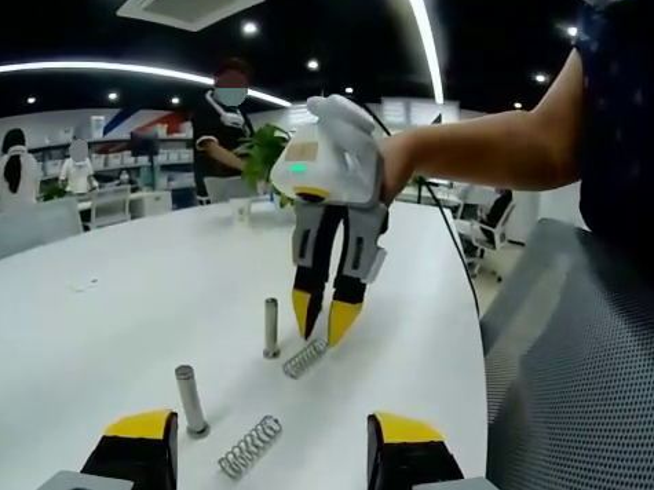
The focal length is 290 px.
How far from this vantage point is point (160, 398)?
0.18 meters

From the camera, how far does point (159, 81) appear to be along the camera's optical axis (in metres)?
3.79

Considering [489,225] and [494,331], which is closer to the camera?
[494,331]

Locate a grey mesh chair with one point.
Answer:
[589, 394]

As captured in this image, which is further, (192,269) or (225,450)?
(192,269)

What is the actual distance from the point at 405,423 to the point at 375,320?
256mm

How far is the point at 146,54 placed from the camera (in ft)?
9.12

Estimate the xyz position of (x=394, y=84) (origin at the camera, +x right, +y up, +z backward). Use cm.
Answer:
(125.9, 278.8, -444.0)

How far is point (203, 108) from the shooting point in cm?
134.0

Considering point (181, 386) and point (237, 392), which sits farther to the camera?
point (237, 392)

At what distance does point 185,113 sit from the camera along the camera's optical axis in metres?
4.77

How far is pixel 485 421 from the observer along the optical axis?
0.18 meters

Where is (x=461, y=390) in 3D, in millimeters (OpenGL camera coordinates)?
(131, -127, -225)

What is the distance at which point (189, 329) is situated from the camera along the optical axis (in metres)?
0.29

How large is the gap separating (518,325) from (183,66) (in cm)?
482.9

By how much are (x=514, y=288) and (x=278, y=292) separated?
0.33m

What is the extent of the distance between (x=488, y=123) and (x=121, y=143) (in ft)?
16.59

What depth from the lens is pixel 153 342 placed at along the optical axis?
0.26 m
